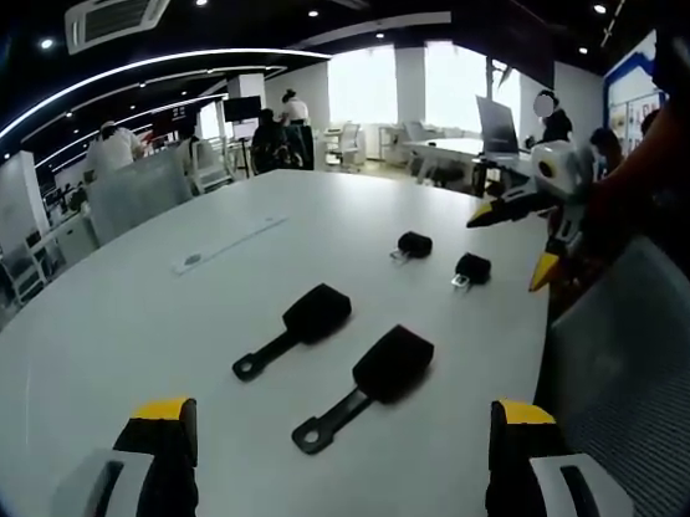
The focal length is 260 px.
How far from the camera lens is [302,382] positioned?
0.245m

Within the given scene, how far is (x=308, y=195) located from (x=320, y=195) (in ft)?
0.120

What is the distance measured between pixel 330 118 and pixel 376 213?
573.3 centimetres

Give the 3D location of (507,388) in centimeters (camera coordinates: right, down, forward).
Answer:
(17.1, 13.2, 21.1)

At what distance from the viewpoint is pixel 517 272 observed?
38.5cm

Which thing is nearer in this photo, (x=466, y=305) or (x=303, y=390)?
(x=303, y=390)

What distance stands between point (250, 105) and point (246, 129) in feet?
1.360

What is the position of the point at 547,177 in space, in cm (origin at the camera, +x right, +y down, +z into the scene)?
(24.8, -10.5, 24.2)

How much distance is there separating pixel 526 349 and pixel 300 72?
23.039 feet

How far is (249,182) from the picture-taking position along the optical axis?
107.2 cm

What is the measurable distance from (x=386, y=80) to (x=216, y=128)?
4270 millimetres

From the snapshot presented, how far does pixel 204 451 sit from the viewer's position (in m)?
0.169

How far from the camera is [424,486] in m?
0.143

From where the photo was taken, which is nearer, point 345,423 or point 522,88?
point 345,423

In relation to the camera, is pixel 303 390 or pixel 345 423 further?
pixel 303 390

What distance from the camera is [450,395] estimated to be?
218mm

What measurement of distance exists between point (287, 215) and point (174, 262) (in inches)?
11.90

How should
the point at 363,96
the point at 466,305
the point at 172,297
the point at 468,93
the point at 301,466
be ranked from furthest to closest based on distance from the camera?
the point at 363,96 → the point at 468,93 → the point at 172,297 → the point at 466,305 → the point at 301,466

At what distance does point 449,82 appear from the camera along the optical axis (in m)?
3.611

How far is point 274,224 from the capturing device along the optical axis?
2.001 feet

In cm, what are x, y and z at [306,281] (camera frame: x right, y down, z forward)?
(-5.9, 3.5, 39.8)

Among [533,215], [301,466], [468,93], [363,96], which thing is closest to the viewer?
[301,466]

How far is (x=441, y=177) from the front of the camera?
258.0 cm
